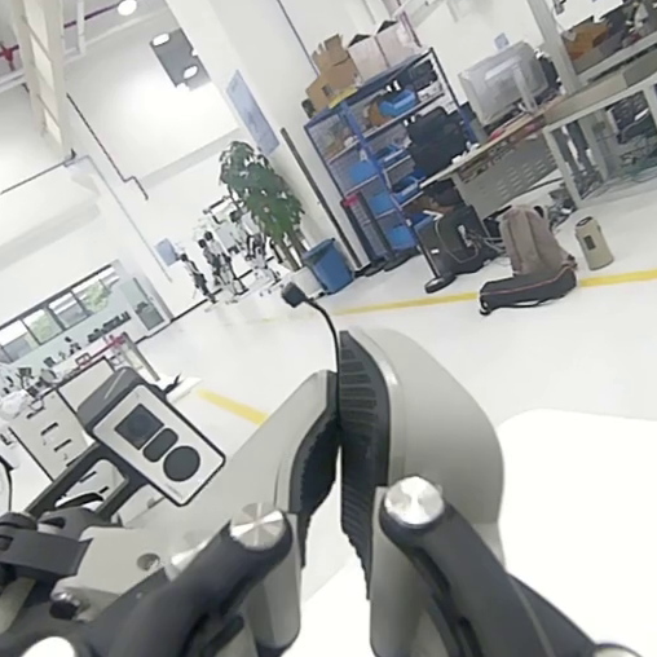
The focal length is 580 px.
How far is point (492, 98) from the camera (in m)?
4.36
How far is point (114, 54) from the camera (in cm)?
714.8
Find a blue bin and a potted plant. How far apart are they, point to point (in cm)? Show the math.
Blue bin: at (327, 265), depth ≈ 564.3 cm
Potted plant: at (252, 180), depth ≈ 573.8 cm
Offset in the image plane ≈ 115.0 cm
Depth offset = 573.8 − 564.3 = 9.5 cm
Straight-line distance = √(offset in the image plane² + depth offset²) = √(115.0² + 9.5²) = 115.4 cm
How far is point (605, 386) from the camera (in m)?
2.05
